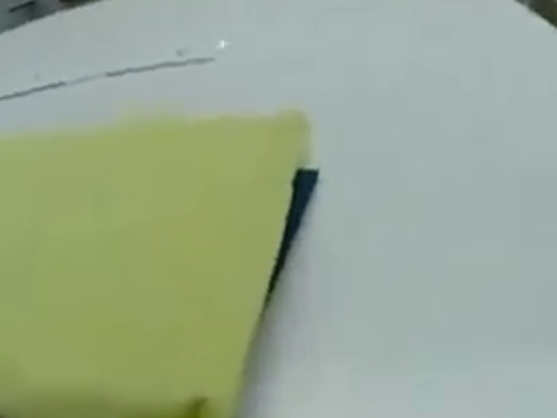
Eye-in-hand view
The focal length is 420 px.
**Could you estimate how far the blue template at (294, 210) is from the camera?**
0.198 meters.

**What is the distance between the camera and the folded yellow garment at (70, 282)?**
0.160 meters.

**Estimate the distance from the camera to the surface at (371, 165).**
0.229 meters.

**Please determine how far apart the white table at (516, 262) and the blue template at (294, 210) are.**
0.107 meters.

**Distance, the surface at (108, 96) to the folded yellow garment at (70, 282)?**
0.250 meters.

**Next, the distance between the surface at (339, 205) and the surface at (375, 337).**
0.076 meters.

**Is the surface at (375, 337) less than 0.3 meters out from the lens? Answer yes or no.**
Yes.

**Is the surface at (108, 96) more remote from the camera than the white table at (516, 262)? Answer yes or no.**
Yes.

